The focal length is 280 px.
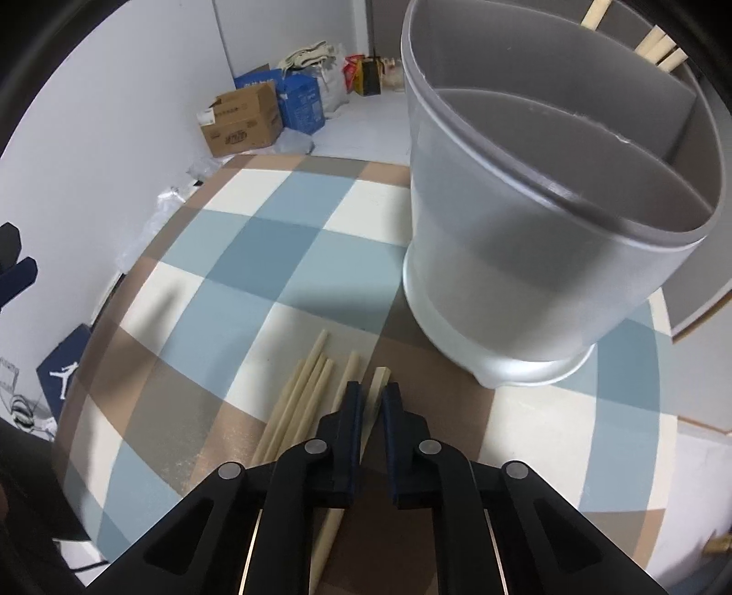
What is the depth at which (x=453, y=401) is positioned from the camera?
0.12 meters

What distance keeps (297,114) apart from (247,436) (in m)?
1.22

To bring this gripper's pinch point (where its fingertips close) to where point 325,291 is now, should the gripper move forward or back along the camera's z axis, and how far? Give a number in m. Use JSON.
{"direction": "forward", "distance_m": 0.027}

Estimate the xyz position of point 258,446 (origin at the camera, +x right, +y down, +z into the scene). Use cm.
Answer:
(-5.4, 6.1, 11.5)

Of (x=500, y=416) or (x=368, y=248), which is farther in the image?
(x=368, y=248)

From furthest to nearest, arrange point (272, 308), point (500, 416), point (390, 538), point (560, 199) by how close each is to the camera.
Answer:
1. point (272, 308)
2. point (500, 416)
3. point (390, 538)
4. point (560, 199)

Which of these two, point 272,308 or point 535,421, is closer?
point 535,421

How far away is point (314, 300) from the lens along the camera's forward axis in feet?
0.50

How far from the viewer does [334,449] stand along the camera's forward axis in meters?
0.08

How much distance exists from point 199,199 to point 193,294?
0.387ft

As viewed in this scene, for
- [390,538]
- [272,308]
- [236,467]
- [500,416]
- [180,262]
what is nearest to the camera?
[236,467]

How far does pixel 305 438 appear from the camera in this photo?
0.384ft

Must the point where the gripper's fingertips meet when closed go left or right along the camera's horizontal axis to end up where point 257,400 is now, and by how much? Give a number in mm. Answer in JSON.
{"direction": "left", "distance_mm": 59}

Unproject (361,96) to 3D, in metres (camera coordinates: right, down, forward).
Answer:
(-0.077, -1.326, 1.314)

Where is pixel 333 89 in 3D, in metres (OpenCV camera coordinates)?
(-0.199, -1.113, 1.039)

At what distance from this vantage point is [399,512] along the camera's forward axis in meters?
0.10

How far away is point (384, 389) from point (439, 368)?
0.03m

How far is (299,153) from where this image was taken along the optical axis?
2.946 feet

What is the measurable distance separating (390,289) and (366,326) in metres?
0.03

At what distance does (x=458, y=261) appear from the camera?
7.9 cm

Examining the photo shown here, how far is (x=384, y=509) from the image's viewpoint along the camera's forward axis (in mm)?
100

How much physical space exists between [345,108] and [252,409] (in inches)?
63.34

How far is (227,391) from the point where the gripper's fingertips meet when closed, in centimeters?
7.7

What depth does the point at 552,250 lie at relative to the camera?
52 millimetres

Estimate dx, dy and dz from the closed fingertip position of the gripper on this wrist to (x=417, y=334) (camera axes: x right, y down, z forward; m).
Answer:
(0.021, -0.028, 0.011)

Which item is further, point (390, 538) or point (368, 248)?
point (368, 248)
